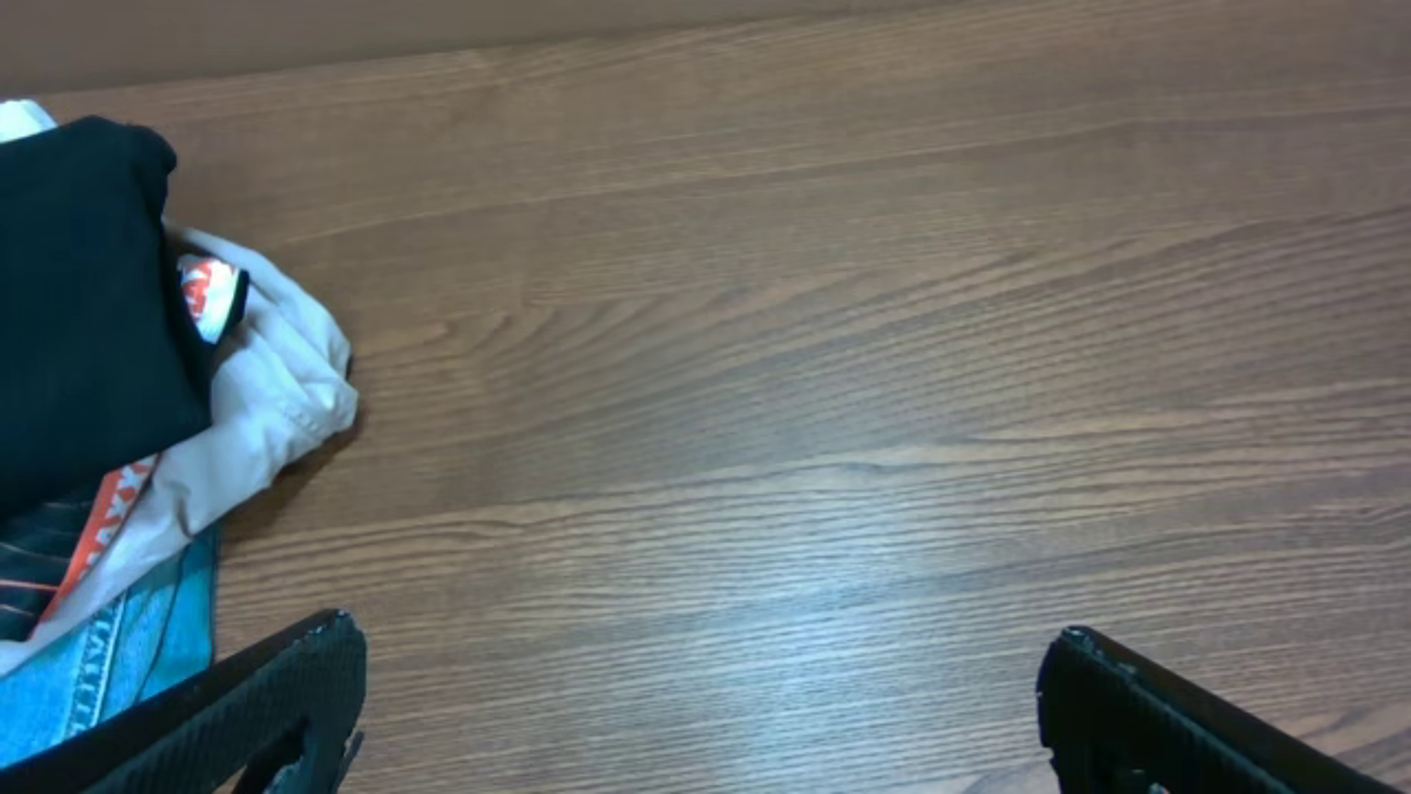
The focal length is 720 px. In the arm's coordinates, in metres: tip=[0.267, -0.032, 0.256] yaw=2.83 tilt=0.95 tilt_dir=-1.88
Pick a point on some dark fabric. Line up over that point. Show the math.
Dark fabric: pixel (104, 356)
Where the gripper would land: (699, 744)
Error right in the picture ≈ -0.224 m
Error up in the picture ≈ 0.121 m
Picture right, in the arm's axes = (cos(yaw), sin(yaw)) = (cos(2.83), sin(2.83)) = (-0.952, 0.307)
Picture up, in the arm's axes = (-sin(yaw), cos(yaw)) = (-0.307, -0.952)
Move = error right * picture right + error up * picture up = -0.224 * (-0.952, 0.307) + 0.121 * (-0.307, -0.952) = (0.176, -0.184) m
Target = tip + move = (0.267, -0.032) + (0.176, -0.184) = (0.443, -0.216) m
Distance to move = sqrt(0.176^2 + (-0.184)^2) = 0.255 m
Lined up to begin with (within 0.02 m)? 0.255 >= 0.02, so no
